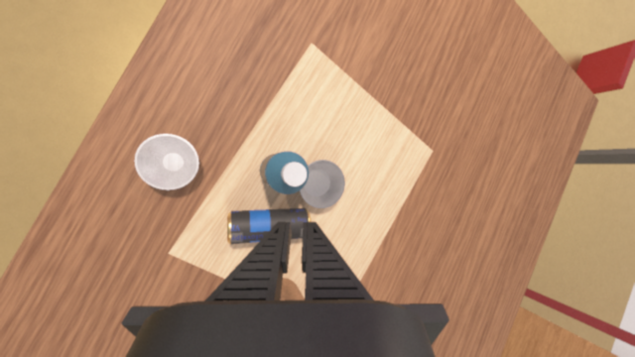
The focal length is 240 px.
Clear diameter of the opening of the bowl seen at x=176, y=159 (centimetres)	8
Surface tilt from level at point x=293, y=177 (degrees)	0
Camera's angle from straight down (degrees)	19
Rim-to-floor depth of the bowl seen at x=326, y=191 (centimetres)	3
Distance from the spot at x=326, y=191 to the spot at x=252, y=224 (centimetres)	15
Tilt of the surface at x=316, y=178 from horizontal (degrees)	0
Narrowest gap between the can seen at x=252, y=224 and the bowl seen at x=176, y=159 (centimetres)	7
